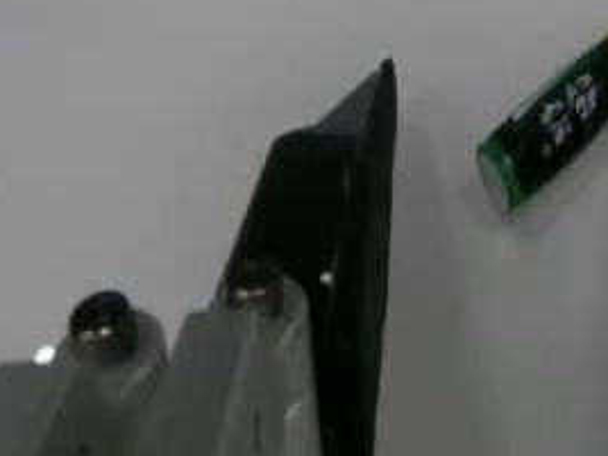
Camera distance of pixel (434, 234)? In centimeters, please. approx. 13 cm
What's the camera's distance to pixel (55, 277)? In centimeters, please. approx. 14 cm
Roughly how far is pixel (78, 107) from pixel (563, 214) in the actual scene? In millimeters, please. approx. 97 mm
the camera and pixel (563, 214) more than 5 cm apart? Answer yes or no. yes
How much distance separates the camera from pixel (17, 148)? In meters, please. approx. 0.16 m
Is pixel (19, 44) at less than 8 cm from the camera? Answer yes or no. no
